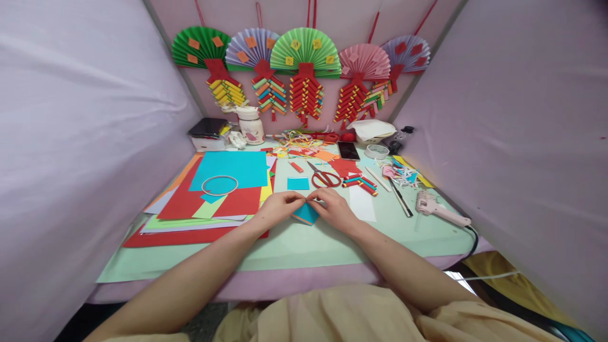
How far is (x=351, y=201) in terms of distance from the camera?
1.371 ft

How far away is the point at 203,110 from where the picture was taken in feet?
1.810

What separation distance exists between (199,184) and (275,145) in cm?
32.2

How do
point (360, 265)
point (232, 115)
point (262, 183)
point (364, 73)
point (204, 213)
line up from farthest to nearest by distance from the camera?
point (232, 115) > point (364, 73) > point (262, 183) > point (204, 213) > point (360, 265)

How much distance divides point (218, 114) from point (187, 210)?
47.4cm

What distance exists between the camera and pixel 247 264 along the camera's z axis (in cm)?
28.7

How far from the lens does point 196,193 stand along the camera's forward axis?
0.389m

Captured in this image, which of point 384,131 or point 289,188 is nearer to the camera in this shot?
point 289,188

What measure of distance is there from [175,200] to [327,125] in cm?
61.1

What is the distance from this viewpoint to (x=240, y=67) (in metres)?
0.437

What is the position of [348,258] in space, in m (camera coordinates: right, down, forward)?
(0.081, 0.231, 0.303)

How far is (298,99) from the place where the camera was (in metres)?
0.517

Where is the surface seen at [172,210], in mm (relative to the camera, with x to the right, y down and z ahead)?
(-307, 121, 347)

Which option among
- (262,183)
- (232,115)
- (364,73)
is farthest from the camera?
(232,115)

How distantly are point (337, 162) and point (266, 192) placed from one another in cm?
28.6

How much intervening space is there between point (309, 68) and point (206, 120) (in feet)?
1.458

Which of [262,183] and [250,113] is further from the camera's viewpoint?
[250,113]

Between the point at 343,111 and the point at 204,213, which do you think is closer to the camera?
the point at 204,213

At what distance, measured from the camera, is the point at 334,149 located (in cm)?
62.1

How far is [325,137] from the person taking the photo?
652mm

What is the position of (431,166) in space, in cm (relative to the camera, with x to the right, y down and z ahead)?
(40.7, -1.7, 49.9)

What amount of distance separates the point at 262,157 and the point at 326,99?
0.378 metres

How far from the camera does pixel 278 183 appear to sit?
44.6 cm
